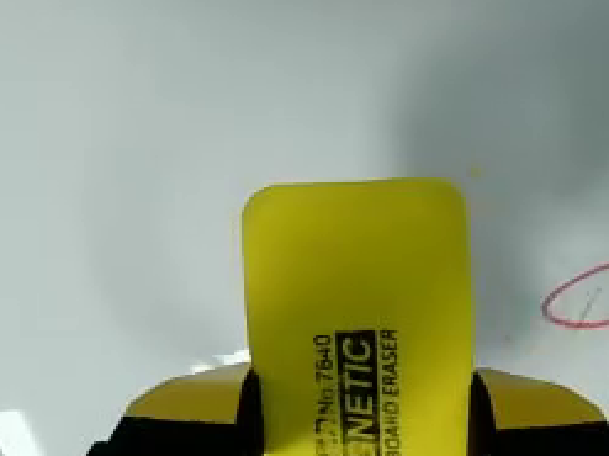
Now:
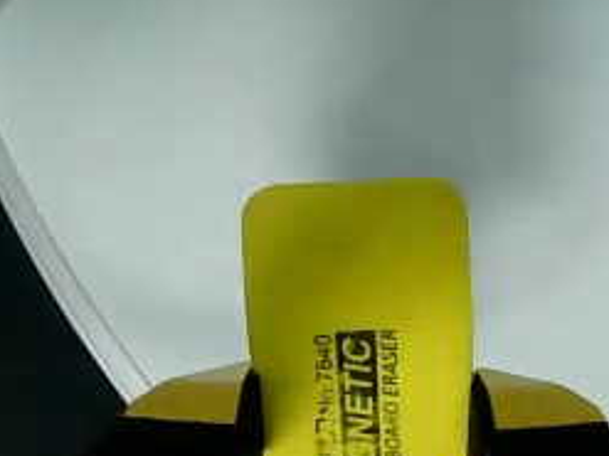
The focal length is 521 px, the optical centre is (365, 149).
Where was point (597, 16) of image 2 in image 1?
[375, 154]
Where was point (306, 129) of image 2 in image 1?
[72, 184]
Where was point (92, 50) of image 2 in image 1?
out of view
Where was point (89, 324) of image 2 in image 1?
out of view
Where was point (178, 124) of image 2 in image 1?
[0, 146]
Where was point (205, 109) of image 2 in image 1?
[17, 140]
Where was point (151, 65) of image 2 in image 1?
out of view
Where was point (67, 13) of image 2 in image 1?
out of view
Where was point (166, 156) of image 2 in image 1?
out of view
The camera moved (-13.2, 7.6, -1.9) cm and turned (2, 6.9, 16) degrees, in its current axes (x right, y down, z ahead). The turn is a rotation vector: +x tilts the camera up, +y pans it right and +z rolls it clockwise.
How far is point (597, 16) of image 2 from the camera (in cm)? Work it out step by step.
Same point in image 1: (375, 154)
Lens distortion: too large to triangulate
Depth: about 22.8 cm
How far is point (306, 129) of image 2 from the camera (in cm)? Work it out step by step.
Same point in image 1: (72, 184)
Lens distortion: too large to triangulate
Depth: about 22.4 cm
